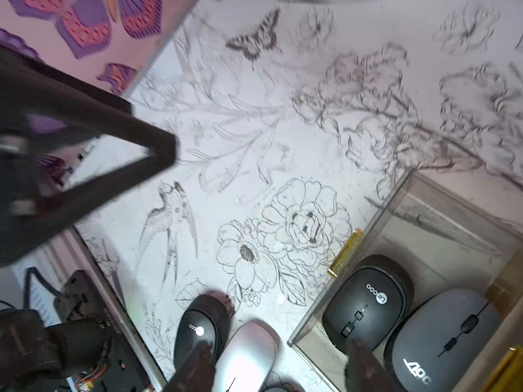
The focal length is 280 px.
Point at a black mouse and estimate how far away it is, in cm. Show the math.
Position in the image: (369, 304)
Edges: (336, 347), (400, 265)
Size in the image = √((400 − 336)² + (347 − 265)²) = 104 px
Actual size ≈ 9.7 cm
Depth = focal length × actual size / size in the image = 280 × 9.7 / 104 = 26.1 cm
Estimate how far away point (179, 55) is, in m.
0.439
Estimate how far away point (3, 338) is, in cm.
28.6
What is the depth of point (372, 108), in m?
0.330
